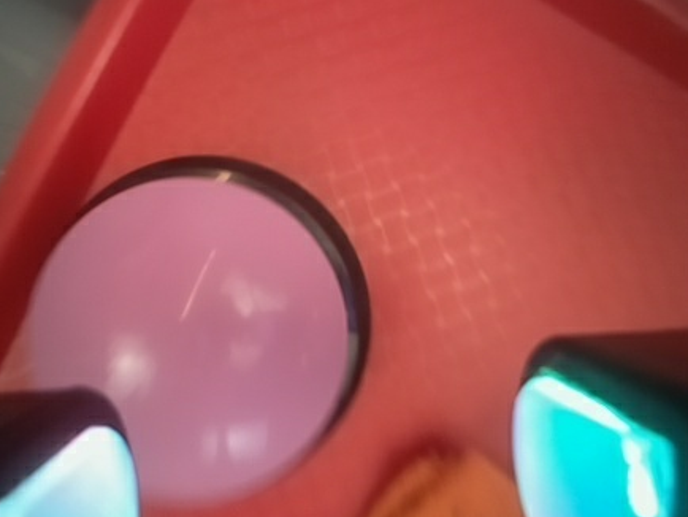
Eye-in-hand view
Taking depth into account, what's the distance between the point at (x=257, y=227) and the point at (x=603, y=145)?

About 10.8 centimeters

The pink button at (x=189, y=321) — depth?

About 11.1 centimeters

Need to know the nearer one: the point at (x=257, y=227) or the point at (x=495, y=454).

The point at (x=257, y=227)

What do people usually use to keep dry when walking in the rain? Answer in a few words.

An umbrella or raincoat

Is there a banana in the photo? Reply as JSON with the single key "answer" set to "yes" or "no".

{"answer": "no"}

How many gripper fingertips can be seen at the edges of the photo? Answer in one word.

Two

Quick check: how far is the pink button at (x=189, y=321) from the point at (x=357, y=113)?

About 7.4 centimeters

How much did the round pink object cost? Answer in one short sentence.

I can't tell its price from the photo.

